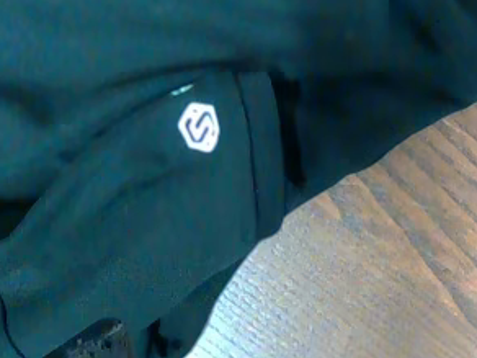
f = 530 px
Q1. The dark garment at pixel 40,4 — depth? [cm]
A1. 23.0 centimeters

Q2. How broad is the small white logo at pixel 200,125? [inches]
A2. 0.7 inches

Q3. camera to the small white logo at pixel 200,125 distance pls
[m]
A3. 0.208 meters

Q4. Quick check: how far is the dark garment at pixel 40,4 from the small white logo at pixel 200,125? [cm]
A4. 9.5 centimeters

